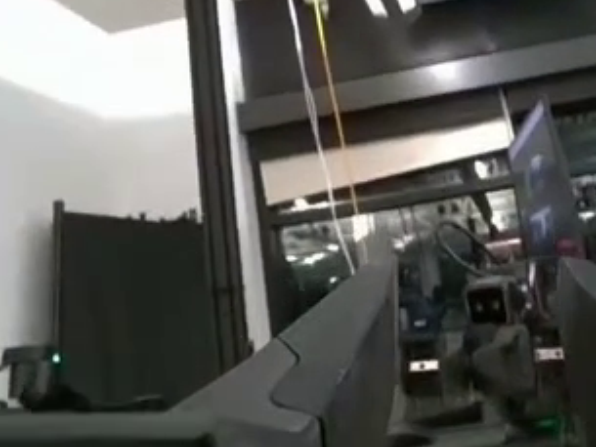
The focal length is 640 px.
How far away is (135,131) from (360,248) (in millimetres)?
1477

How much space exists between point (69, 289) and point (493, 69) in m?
2.506

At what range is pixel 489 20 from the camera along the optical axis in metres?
3.558

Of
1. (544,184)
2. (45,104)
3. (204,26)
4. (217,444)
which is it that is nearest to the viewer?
(217,444)

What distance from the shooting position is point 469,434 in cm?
108.0

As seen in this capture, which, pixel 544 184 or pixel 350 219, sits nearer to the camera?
pixel 544 184

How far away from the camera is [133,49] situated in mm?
4032

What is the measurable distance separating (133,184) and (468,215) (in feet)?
6.283

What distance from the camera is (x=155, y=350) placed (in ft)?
11.498

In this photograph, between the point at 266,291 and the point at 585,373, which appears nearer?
the point at 585,373

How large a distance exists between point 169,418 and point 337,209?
3.858 m

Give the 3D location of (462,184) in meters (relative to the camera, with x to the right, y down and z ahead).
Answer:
(0.971, -0.228, 3.651)

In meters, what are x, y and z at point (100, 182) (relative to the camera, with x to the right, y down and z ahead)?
(-1.035, -0.231, 3.687)

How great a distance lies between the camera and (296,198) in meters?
3.966

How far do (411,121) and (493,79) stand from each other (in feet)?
1.815

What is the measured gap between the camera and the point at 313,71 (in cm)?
389.6

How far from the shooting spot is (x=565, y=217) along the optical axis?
1.158 metres

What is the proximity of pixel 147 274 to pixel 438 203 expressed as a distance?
5.407 ft

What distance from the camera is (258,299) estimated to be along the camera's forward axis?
3.895 metres

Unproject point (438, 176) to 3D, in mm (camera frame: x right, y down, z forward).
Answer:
(838, -277, 3695)

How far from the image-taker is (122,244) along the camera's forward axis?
11.667 feet

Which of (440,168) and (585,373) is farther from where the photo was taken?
(440,168)

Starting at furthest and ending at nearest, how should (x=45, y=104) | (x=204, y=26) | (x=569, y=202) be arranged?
(x=45, y=104) > (x=569, y=202) > (x=204, y=26)
